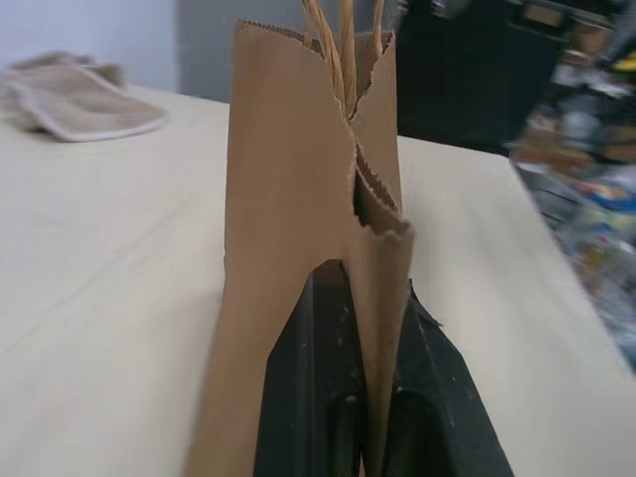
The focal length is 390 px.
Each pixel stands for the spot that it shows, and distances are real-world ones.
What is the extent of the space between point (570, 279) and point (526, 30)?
27.50 inches

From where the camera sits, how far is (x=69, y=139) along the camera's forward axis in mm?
486

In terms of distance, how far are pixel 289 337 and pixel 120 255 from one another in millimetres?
319

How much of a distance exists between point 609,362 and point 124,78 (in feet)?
2.48

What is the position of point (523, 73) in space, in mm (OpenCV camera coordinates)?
(470, -384, 889)

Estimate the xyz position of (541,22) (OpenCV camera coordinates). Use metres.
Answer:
(0.497, -0.486, 0.862)

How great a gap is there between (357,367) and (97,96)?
2.093 ft

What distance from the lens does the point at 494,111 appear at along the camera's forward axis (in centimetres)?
90.9

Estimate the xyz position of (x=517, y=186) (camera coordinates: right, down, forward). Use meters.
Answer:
(0.342, -0.093, 0.670)

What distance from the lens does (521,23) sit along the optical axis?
0.86 m

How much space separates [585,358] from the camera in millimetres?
335

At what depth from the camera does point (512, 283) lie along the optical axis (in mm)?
405

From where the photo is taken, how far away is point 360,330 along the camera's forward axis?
66 millimetres

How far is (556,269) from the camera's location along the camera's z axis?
447mm

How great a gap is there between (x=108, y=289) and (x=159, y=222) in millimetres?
101

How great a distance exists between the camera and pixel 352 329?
0.07 m

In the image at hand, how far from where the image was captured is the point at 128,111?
57.6 centimetres

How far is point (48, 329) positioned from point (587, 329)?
1.481 feet
